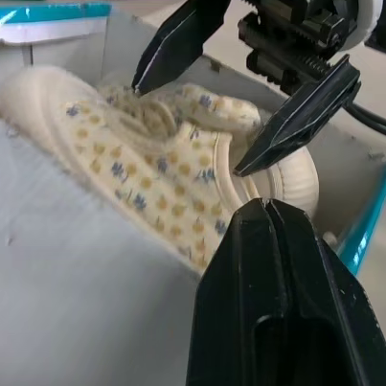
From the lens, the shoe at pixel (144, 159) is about 16.1cm away.
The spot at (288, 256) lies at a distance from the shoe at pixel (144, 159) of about 10.5cm.
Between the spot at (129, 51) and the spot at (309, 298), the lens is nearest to the spot at (309, 298).
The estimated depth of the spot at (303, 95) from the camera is 15.4cm.
